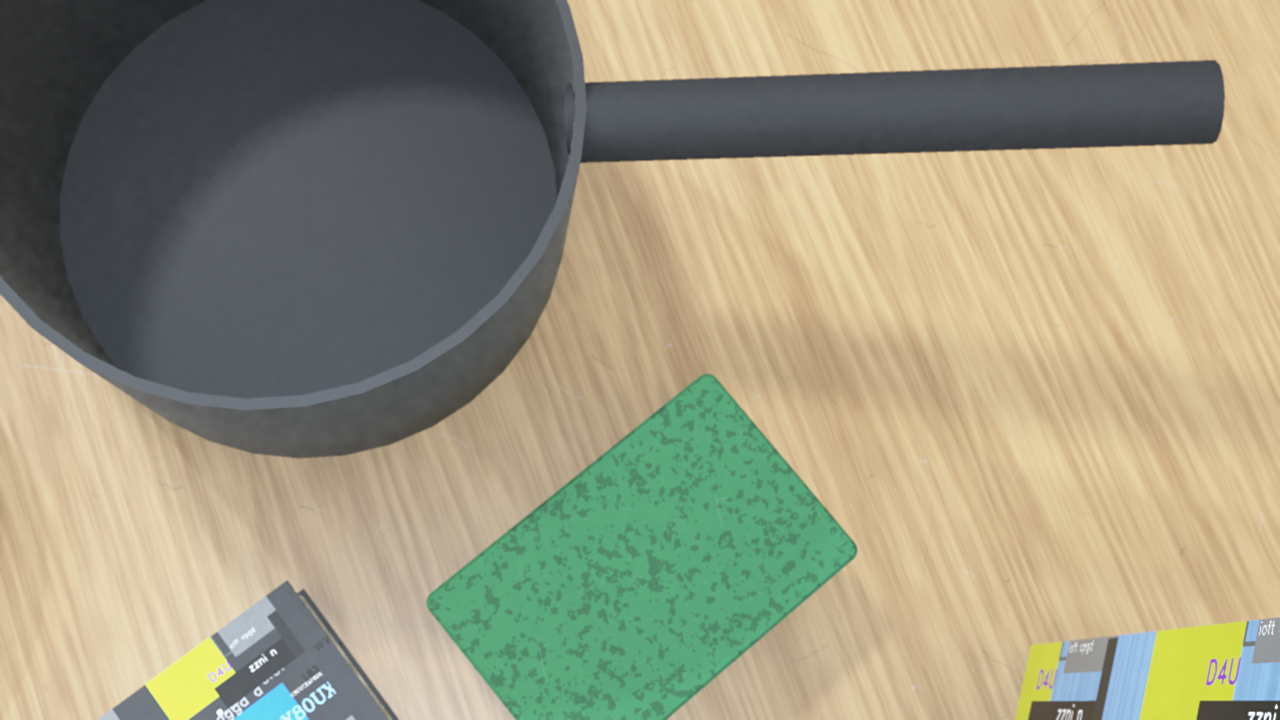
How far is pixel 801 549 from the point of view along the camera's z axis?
1.467 ft

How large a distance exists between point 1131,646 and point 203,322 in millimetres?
293

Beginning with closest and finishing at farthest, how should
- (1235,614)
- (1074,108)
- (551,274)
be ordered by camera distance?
1. (1074,108)
2. (551,274)
3. (1235,614)

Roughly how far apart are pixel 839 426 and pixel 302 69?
21.2 centimetres

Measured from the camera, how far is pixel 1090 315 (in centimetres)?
51.0

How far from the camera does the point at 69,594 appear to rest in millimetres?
465

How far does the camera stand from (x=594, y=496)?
446 mm

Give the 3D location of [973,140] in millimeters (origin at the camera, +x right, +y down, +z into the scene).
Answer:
(88, -58, 405)

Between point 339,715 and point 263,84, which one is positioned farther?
point 263,84

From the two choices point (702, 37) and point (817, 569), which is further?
point (702, 37)

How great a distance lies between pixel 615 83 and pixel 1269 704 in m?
0.22

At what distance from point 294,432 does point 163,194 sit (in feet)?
0.37

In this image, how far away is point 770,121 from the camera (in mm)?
406

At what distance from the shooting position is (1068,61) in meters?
0.53

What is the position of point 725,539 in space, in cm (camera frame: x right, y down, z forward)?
(2.5, 5.2, 44.6)

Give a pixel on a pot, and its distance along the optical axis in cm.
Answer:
(403,186), 49.7 cm

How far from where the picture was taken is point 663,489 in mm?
448

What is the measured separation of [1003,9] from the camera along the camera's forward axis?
0.53 meters
